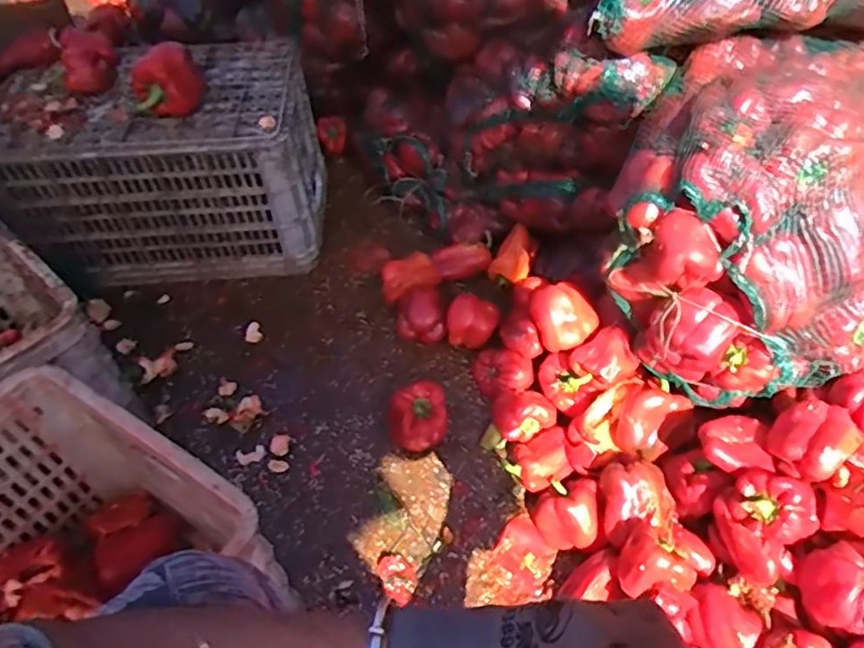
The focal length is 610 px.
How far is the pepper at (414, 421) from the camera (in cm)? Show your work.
Edges: (419, 380), (419, 454)
True span ≈ 11.3 cm
Span in the image = 454 - 380 = 74 px
Distance from the camera = focal length × true span / span in the image = 610 × 11.3 / 74 = 93.1 cm
